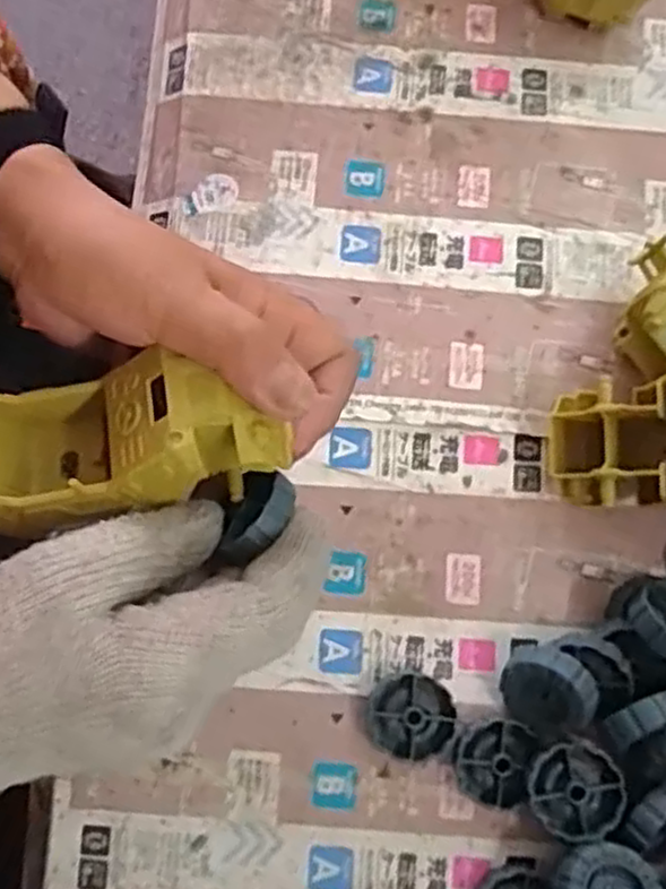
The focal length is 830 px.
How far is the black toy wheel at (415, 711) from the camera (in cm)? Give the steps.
Opposite edges: (364, 716), (456, 716)
True size ≈ 4.1 cm
Size in the image = 456 - 364 = 92 px
Distance from the camera = focal length × true size / size in the image = 830 × 4.1 / 92 = 37.0 cm
